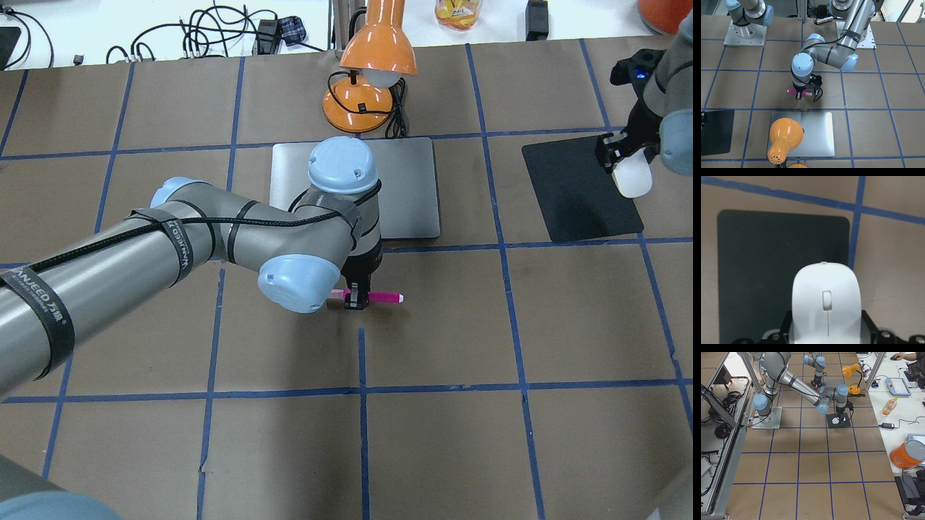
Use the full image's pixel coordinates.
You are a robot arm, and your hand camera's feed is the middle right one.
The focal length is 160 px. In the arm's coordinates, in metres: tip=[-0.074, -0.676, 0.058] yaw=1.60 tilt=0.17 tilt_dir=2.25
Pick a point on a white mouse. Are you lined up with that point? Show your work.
White mouse: at (826, 306)
Going straight down, the gripper lands at: (825, 318)
Offset right in the image: about -0.004 m
Offset up in the image: about 0.021 m
Image right, in the arm's axes = (cos(yaw), sin(yaw)) = (cos(1.60), sin(1.60)) = (-0.029, 1.000)
Image up, in the arm's axes = (-sin(yaw), cos(yaw)) = (-1.000, -0.029)
Move = offset right * image right + offset up * image up = -0.004 * (-0.029, 1.000) + 0.021 * (-1.000, -0.029) = (-0.021, -0.005) m
Target = tip + move = (-0.074, -0.676) + (-0.021, -0.005) = (-0.095, -0.681) m
Length of the move = sqrt((-0.021)^2 + (-0.005)^2) = 0.022 m
Lined up (within 0.02 m)? 0.022 >= 0.02, so no
